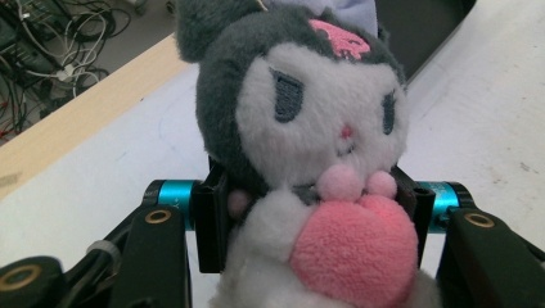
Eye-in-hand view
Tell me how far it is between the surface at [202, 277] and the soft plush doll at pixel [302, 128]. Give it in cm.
21.2
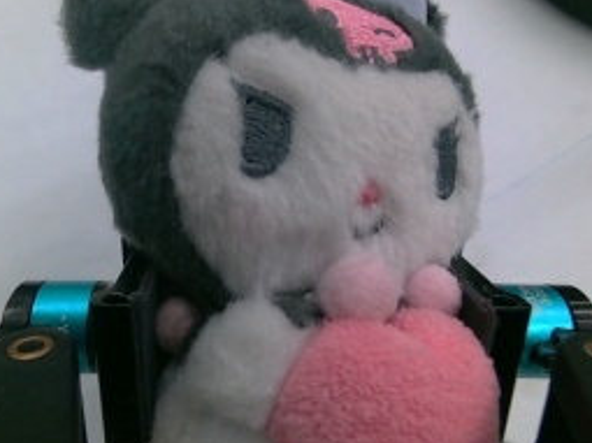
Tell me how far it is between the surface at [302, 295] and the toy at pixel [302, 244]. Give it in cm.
0.8
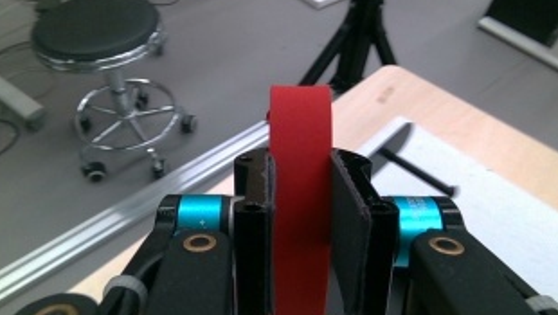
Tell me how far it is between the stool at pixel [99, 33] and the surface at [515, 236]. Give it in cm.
91.1
